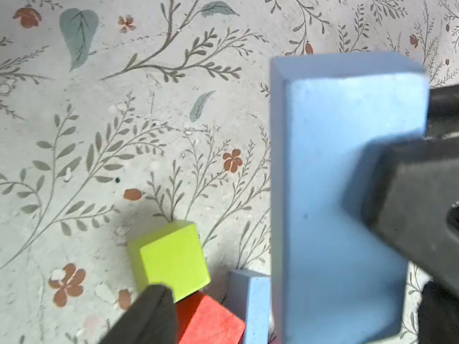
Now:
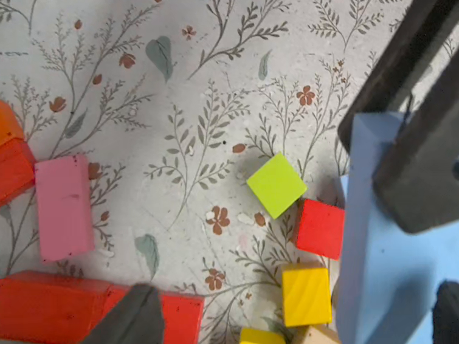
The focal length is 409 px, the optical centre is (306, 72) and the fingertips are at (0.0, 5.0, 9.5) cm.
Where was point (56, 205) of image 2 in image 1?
out of view
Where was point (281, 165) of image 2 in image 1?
[189, 234]
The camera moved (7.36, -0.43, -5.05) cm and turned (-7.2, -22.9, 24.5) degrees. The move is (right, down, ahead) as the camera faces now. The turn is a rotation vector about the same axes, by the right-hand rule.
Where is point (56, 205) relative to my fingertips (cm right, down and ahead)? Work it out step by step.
Same point in image 1: out of view, so can't triangulate
Depth by eye: about 26.1 cm
Right of the camera: about -15.8 cm
Down from the camera: about 7.9 cm
Offset = (right, down, depth) - fingertips = (-15.8, 7.9, 26.1) - (0.0, 5.0, 9.5) = (-15.8, 2.9, 16.6) cm
If I closed now, would that point be between the fingertips? no
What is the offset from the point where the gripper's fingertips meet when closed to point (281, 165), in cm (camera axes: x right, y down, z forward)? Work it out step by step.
Same point in image 1: (189, 234)
Lens distortion: small
Without the rotation = (189, 234) rotated by (7.2, 22.9, -24.5) degrees = (416, 176)
Disparity in x = 416 - 281 = 135 px
Pixels from centre = 416 - 306 = 110 px
Depth = (focal length * move right - pixels from centre * move ahead) / disparity = (409 * 7.36 - 110 * (-5.05)) / 135 = (3010.24 - (-555.5)) / 135 = 3565.74 / 135 = 26.4 cm
Right of the camera: about -1.6 cm
Down from the camera: about 5.6 cm
Offset = (right, down, depth) - fingertips = (-1.6, 5.6, 26.4) - (0.0, 5.0, 9.5) = (-1.6, 0.6, 16.9) cm
If I closed now, would that point be between the fingertips? no
